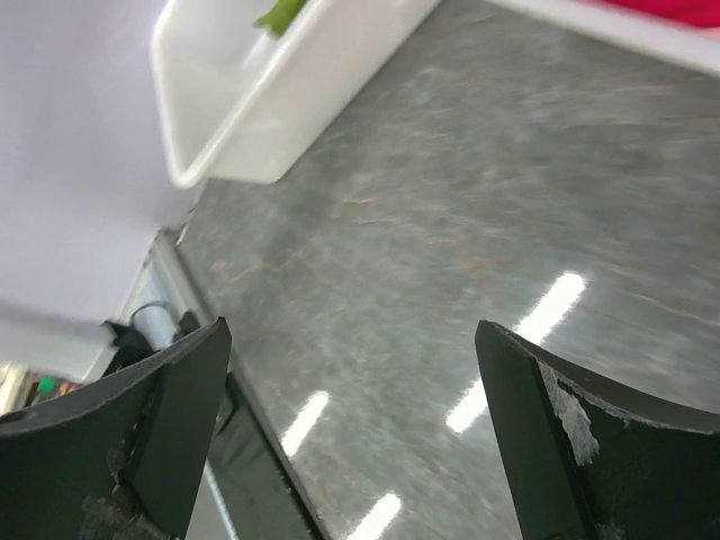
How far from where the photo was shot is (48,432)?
2.53 inches

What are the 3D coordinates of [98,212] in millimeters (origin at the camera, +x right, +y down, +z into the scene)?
(-439, -100, 737)

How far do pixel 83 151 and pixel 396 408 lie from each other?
24.09 inches

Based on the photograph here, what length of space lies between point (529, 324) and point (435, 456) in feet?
0.455

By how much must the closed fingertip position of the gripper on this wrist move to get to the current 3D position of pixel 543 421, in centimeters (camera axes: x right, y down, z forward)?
(4.3, 1.3, -5.2)

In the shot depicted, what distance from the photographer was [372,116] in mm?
479

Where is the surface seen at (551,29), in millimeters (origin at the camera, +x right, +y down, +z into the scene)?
(158, -197, 355)

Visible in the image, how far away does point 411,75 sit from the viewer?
1.478 feet

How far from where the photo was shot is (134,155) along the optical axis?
715 mm

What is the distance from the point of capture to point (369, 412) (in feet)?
1.402

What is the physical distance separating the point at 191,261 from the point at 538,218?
0.556 m

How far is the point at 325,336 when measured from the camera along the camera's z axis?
0.482 metres

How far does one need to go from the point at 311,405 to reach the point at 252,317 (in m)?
0.156

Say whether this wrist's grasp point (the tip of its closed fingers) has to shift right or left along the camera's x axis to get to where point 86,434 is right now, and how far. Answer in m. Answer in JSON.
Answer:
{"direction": "left", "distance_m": 0.043}

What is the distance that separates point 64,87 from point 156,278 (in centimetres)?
33.0

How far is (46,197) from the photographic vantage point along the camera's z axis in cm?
67.9

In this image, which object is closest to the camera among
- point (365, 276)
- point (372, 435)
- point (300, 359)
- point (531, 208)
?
point (531, 208)

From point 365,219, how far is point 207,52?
397mm

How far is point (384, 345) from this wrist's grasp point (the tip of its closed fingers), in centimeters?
28.4

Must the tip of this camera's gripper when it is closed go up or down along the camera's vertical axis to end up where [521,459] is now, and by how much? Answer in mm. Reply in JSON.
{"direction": "down", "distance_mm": 27}

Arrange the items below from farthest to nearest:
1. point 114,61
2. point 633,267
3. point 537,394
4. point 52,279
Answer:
point 52,279 → point 114,61 → point 633,267 → point 537,394

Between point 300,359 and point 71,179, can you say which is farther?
point 71,179

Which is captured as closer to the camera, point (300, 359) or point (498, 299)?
point (498, 299)

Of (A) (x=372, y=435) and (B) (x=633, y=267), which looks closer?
(B) (x=633, y=267)

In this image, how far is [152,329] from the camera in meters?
0.769

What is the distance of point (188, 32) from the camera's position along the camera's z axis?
62.4 cm

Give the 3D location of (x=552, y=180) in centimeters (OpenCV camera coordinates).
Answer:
(15.1, -7.0, 33.9)
